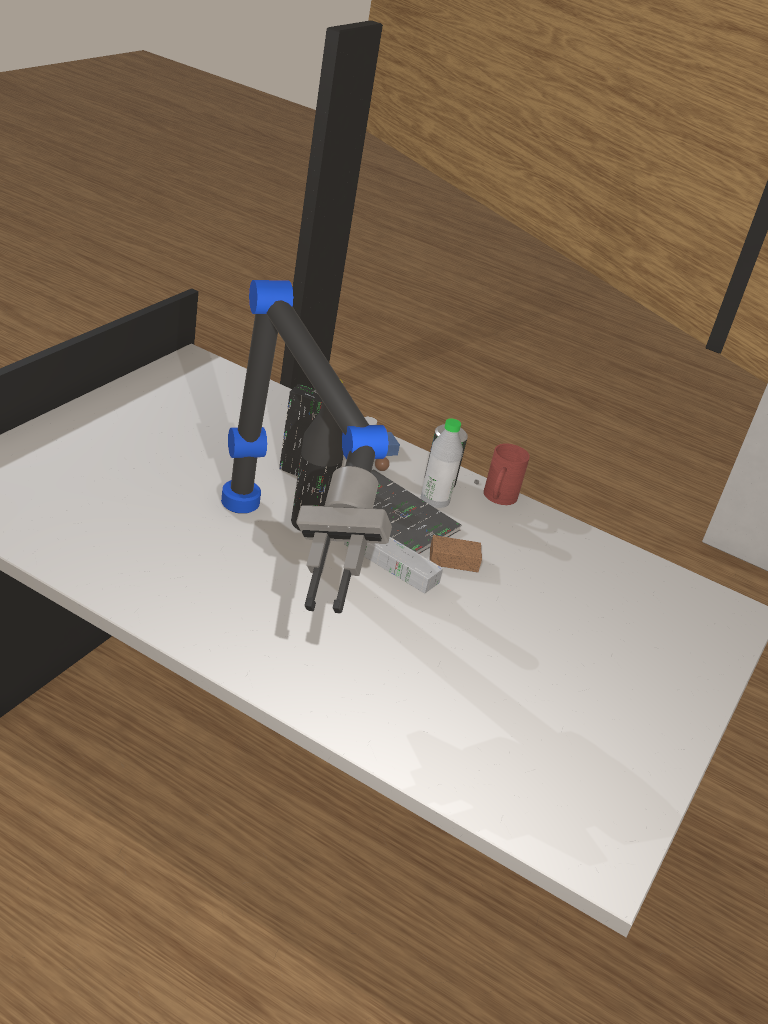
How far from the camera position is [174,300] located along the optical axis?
2.45 meters

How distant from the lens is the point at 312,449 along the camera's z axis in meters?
1.94

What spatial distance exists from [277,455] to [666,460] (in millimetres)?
2215

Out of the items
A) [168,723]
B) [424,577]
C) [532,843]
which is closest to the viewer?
[532,843]

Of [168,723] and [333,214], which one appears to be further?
[333,214]

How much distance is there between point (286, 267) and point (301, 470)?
3120mm

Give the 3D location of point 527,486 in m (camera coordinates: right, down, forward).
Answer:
(0.487, -0.087, 3.749)

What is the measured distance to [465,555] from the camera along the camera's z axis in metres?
2.01

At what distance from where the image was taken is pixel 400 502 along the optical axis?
2.15 meters

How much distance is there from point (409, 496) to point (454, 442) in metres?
0.15

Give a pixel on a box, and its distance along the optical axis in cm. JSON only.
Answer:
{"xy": [404, 564], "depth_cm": 195.4}

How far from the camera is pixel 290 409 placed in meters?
2.12

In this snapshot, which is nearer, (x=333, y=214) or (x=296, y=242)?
(x=333, y=214)

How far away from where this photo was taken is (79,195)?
519.7cm

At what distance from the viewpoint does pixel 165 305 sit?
2419 mm

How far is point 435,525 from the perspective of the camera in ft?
6.92

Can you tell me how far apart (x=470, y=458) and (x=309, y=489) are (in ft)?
6.26

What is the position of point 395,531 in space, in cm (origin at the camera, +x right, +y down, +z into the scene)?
(2.2, 3.7, 207.0)
